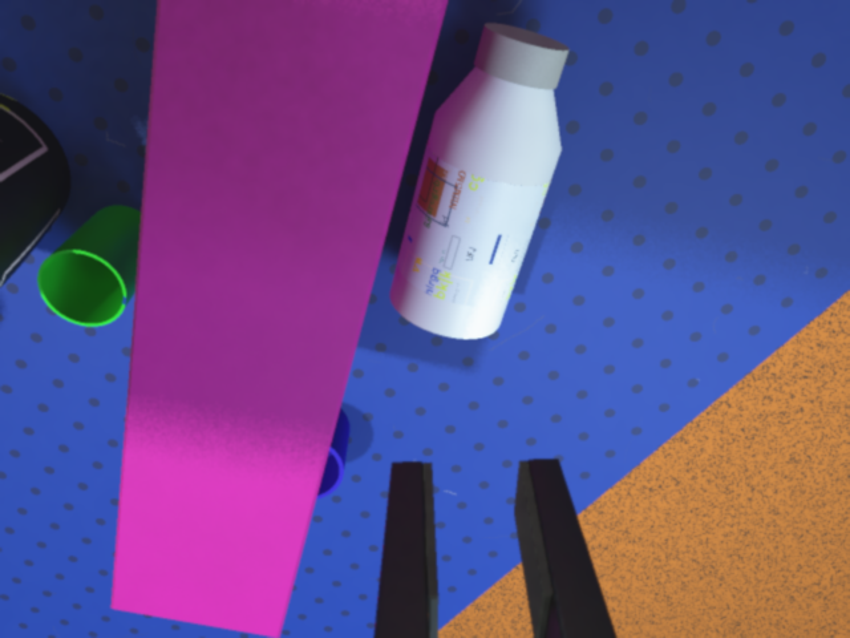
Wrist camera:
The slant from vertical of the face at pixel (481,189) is 81°.
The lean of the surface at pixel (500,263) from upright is 60°.
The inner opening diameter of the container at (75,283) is 3.1 centimeters.
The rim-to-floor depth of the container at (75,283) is 4.0 centimeters.
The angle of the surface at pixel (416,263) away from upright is 40°.
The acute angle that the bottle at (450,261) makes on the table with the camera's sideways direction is 76°.
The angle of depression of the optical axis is 59°.
